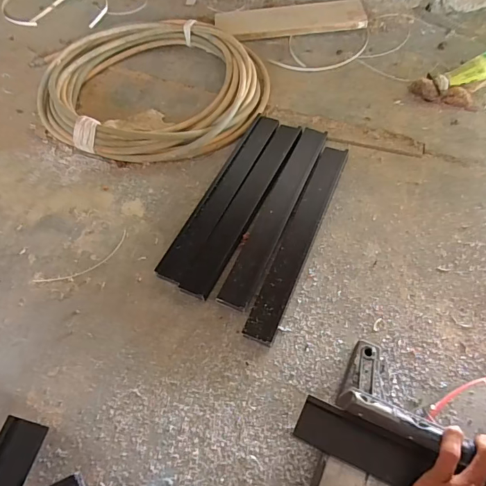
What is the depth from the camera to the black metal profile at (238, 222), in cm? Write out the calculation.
Edge pixels: (287, 126), (191, 292)
Real size parallel to the image plane ~ 33.2 cm
Apparent size = sqrt((287 - 191)**2 + (292 - 126)**2) = 192 px
Focal length ~ 410 px
Depth = focal length * real size / apparent size = 410 * 33.2 / 192 = 70.9 cm
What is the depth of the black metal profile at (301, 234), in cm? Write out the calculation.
Edge pixels: (334, 148), (256, 339)
Real size parallel to the image plane ~ 33.6 cm
Apparent size = sqrt((334 - 256)**2 + (339 - 148)**2) = 206 px
Depth = focal length * real size / apparent size = 410 * 33.6 / 206 = 66.9 cm
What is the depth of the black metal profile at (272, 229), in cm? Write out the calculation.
Edge pixels: (315, 130), (231, 305)
Real size parallel to the image plane ~ 32.8 cm
Apparent size = sqrt((315 - 231)**2 + (305 - 130)**2) = 194 px
Depth = focal length * real size / apparent size = 410 * 32.8 / 194 = 69.3 cm
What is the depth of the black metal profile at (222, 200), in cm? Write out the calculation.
Edge pixels: (269, 118), (165, 278)
Real size parallel to the image plane ~ 34.0 cm
Apparent size = sqrt((269 - 165)**2 + (278 - 118)**2) = 191 px
Depth = focal length * real size / apparent size = 410 * 34.0 / 191 = 73.0 cm
